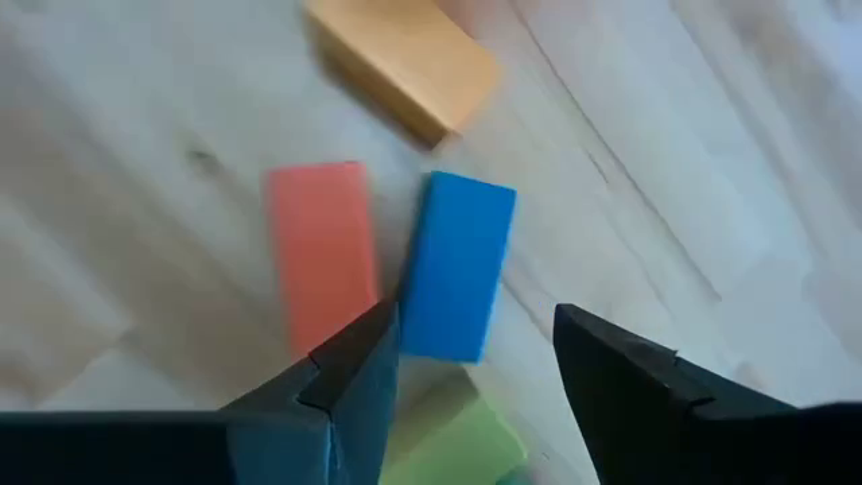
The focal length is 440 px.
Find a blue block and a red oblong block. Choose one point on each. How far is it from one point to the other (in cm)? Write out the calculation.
Blue block: at (468, 206), depth: about 14.6 cm
Red oblong block: at (315, 193), depth: about 14.1 cm
Gap across the image: about 5.0 cm
Depth gap = 14.6 - 14.1 = 0.5 cm
Distance = sqrt(gap across the image^2 + depth gap^2) = sqrt(5.0^2 + 0.5^2) = 5.0 cm
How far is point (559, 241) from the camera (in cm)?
18.4
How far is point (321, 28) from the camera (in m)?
0.147
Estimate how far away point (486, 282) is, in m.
0.147
